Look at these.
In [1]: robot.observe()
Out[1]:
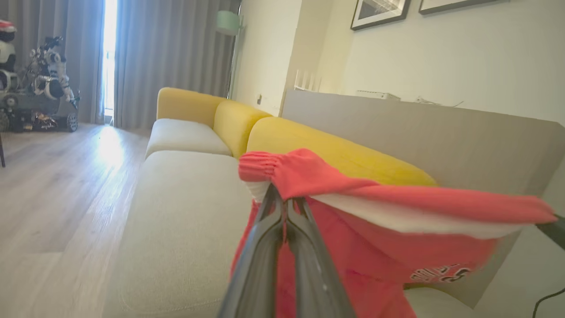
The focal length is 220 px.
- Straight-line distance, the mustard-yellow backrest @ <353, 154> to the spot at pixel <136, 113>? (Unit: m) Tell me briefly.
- About 3.284 metres.
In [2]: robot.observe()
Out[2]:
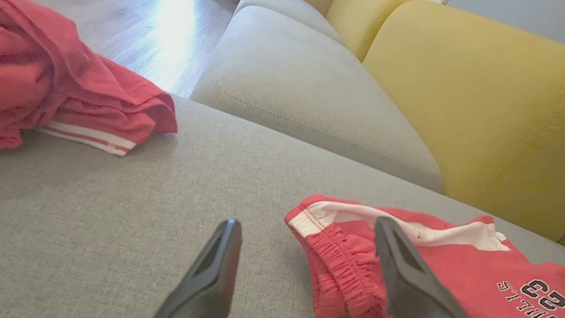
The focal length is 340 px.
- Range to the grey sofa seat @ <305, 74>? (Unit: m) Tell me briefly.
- It's 0.810 metres away.
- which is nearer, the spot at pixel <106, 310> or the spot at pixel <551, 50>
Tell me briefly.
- The nearer one is the spot at pixel <106, 310>.
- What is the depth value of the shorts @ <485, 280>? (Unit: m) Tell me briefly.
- About 0.289 metres.
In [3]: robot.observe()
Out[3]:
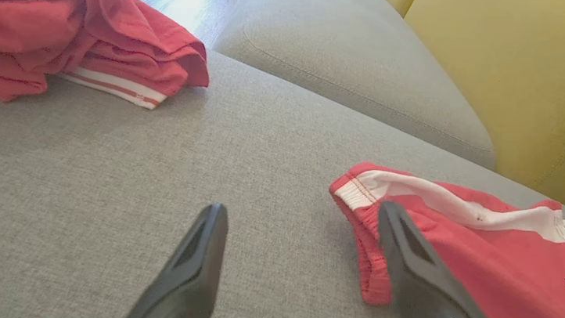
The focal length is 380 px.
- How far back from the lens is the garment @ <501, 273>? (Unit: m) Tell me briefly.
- The depth is 0.204 metres.
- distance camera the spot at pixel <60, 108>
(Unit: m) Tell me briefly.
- I'd estimate 0.252 metres.
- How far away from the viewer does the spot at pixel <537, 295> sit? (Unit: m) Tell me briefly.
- 0.204 metres, roughly.
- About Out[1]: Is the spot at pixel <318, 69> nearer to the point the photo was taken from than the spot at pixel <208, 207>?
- no
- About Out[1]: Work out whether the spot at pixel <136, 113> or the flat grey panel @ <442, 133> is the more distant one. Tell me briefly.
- Looks like the spot at pixel <136, 113>.
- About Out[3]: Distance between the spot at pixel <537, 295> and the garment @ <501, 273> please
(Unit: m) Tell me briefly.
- Looks like 0.026 metres.
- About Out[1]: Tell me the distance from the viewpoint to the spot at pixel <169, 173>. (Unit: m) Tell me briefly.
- I'd estimate 0.971 metres.
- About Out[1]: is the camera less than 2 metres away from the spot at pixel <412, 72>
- yes
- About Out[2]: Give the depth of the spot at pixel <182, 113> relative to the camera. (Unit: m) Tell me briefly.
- 0.396 metres or so.
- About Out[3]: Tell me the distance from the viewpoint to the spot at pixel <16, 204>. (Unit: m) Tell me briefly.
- 0.189 metres, roughly.
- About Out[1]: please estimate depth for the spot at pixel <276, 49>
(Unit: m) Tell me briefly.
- That's 1.929 metres.
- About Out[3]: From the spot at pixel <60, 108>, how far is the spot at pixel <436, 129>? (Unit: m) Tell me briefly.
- Estimated: 0.590 metres.
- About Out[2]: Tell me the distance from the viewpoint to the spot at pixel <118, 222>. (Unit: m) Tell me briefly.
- Around 0.225 metres.
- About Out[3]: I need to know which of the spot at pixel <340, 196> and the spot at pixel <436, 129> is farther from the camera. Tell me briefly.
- The spot at pixel <436, 129> is more distant.
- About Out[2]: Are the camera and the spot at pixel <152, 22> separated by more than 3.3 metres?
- no
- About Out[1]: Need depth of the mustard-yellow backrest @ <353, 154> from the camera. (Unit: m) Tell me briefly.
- I'd say 0.737 metres.
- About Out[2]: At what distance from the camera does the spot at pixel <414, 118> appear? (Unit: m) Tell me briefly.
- Roughly 1.020 metres from the viewpoint.
